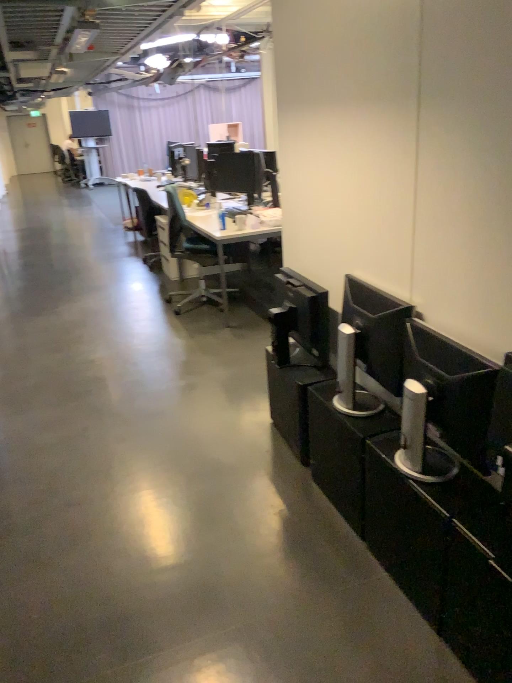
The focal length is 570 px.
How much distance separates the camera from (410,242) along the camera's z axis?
6.31 feet

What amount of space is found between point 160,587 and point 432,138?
1.76 m

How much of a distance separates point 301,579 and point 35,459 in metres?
1.56

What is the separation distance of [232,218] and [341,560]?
314 centimetres

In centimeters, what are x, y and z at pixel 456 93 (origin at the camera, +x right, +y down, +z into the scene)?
(56, -67, 158)

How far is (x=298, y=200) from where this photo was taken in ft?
8.87

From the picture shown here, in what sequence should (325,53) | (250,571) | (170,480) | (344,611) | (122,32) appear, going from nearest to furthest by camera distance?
1. (344,611)
2. (250,571)
3. (325,53)
4. (170,480)
5. (122,32)

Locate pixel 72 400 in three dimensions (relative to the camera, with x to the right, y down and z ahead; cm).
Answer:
(-112, 40, 347)

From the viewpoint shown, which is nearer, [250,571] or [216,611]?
[216,611]

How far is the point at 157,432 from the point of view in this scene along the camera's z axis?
3.05m

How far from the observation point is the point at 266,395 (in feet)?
10.8

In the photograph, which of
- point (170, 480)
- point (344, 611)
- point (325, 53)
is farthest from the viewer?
point (170, 480)

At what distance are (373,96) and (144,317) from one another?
10.6 feet

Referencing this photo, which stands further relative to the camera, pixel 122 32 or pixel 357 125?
pixel 122 32

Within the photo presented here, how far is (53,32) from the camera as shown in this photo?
11.0 feet

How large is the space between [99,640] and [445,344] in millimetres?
1454

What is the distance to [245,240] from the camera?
4387mm

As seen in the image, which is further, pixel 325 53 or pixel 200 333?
pixel 200 333

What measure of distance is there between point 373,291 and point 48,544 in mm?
1646

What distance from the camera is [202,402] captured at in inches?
131

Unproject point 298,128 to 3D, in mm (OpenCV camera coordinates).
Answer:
(197, -923, 2547)

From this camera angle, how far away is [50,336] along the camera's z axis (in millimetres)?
4555

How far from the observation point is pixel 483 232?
1.59 meters
